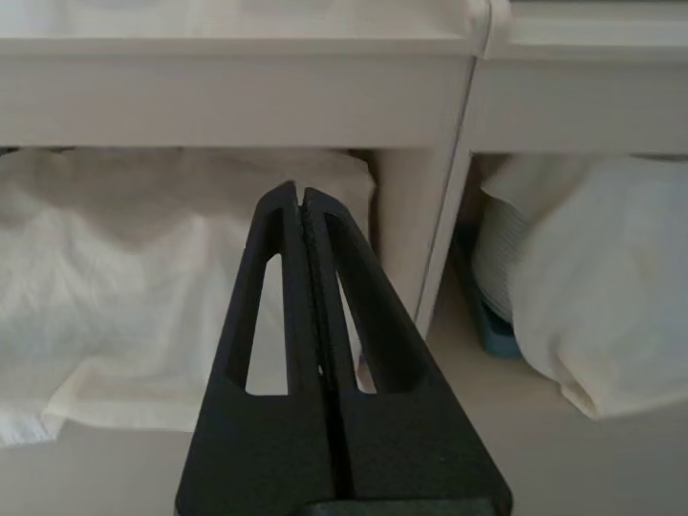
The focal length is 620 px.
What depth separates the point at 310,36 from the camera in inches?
19.36

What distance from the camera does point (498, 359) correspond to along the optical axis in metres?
0.910

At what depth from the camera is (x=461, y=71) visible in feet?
1.731

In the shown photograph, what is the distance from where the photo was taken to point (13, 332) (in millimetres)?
776

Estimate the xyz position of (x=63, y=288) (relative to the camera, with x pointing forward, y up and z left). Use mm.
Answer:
(756, -39, 362)

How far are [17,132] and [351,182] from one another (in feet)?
1.425

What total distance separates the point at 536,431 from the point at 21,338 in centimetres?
70.6

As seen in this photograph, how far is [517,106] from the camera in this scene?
0.554m

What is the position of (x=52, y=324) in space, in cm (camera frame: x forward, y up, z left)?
(77.9, -8.9, 38.9)

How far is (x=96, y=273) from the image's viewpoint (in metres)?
0.748

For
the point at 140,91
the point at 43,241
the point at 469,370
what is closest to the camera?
the point at 140,91

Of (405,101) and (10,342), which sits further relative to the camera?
(10,342)

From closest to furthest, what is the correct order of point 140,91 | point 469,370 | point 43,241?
point 140,91 → point 43,241 → point 469,370

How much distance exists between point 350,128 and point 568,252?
14.64 inches

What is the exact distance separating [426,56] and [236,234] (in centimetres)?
33.6

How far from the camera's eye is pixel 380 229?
2.700ft

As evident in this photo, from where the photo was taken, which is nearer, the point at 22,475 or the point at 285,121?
the point at 285,121

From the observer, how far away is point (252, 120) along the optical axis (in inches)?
20.97

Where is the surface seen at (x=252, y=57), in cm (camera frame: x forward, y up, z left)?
(49.2, 16.3, 7.5)

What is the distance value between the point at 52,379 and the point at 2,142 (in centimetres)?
38.5

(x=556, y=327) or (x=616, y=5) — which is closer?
(x=616, y=5)

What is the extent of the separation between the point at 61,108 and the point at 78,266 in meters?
0.293

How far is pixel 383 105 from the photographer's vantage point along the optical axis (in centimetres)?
53.9
